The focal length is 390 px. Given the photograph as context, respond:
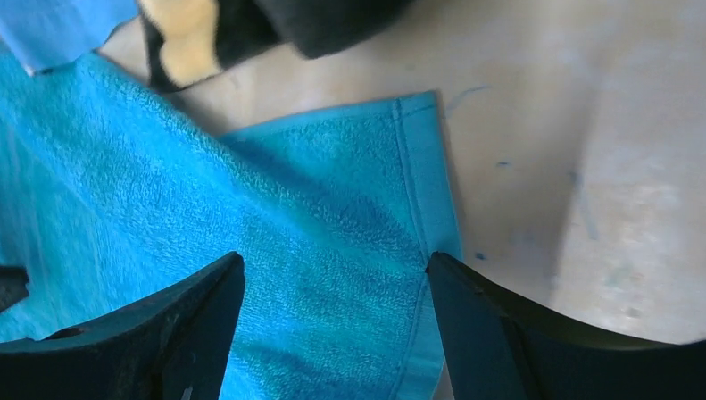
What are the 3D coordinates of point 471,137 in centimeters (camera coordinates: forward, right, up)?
(14.1, 4.3, 2.2)

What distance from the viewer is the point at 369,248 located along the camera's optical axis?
16.2cm

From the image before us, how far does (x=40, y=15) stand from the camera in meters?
0.211

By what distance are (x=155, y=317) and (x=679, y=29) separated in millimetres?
160

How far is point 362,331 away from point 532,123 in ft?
0.356

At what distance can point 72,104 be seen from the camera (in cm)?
22.2

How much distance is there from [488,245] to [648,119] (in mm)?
63

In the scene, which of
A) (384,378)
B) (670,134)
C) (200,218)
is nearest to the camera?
(670,134)

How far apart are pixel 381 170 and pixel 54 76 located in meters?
0.208

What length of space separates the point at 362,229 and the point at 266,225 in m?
0.050

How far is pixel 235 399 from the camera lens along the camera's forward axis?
203 millimetres

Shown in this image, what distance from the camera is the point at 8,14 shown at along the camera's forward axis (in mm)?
209

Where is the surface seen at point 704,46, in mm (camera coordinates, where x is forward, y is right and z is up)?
(111, 101, 44)

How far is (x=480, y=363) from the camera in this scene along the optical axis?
9.8 cm

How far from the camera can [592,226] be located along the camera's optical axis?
12.9 cm

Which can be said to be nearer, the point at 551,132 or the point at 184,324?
the point at 184,324

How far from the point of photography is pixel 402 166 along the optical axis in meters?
0.151

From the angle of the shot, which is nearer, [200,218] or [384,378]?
[384,378]

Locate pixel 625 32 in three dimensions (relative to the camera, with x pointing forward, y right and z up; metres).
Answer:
(0.118, 0.083, 0.051)

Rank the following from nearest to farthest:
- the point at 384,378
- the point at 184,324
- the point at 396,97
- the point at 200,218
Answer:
the point at 184,324 → the point at 396,97 → the point at 384,378 → the point at 200,218

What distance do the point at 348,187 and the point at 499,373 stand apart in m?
0.095

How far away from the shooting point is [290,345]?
185 mm
